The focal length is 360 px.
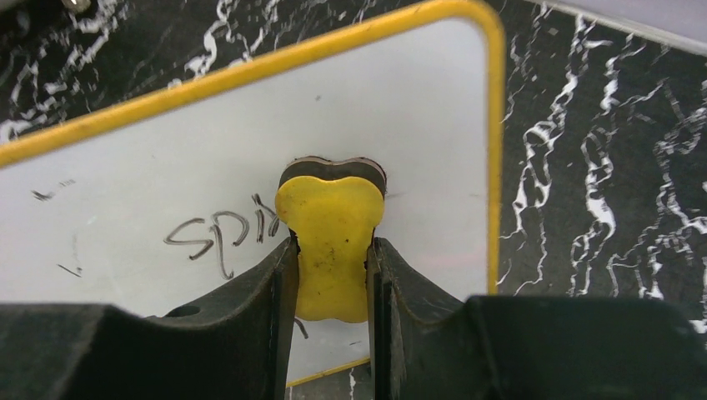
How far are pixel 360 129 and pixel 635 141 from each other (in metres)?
0.285

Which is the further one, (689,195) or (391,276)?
(689,195)

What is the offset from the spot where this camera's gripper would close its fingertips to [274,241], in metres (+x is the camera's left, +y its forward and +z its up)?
(0.026, 0.007, 0.001)

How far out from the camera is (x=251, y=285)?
0.302 feet

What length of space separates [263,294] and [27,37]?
0.482m

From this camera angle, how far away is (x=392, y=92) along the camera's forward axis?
130mm

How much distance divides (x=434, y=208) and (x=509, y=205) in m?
0.149

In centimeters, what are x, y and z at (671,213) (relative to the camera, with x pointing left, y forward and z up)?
(-25.0, 28.1, -0.8)

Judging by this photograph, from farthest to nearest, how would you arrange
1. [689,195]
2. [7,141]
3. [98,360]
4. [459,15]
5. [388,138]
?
[7,141]
[689,195]
[388,138]
[459,15]
[98,360]

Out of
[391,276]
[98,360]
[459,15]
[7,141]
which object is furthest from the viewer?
[7,141]

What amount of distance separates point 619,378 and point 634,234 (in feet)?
1.038

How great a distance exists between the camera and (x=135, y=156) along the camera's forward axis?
12.4 cm

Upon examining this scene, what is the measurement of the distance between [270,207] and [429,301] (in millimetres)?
84

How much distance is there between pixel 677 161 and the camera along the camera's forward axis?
0.291 metres

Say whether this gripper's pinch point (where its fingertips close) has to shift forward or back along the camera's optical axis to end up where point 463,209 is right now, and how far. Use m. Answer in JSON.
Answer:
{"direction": "forward", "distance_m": 0.031}

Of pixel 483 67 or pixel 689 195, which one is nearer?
pixel 483 67

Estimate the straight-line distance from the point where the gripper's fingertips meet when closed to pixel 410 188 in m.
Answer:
0.043

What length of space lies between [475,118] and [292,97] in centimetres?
7.5

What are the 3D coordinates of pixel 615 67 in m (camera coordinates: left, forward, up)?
(-0.233, 0.318, 0.122)

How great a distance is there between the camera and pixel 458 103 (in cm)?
14.0

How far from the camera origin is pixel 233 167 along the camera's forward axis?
13.3cm

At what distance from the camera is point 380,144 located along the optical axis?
14.3 centimetres

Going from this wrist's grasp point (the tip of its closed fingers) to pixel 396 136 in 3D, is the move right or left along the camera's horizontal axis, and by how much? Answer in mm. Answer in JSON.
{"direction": "right", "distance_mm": 25}

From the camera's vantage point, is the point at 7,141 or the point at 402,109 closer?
the point at 402,109

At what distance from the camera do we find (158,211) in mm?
138

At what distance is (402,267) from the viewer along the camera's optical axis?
10.6cm

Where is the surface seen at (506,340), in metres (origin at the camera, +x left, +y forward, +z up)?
(-0.014, 0.033, -0.013)
